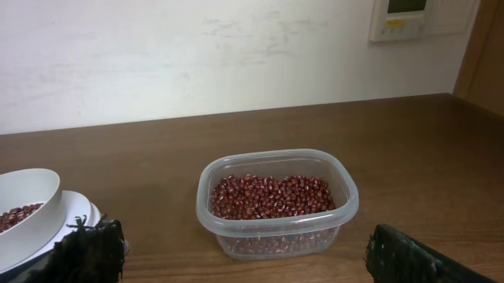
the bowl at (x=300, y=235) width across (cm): 15.4
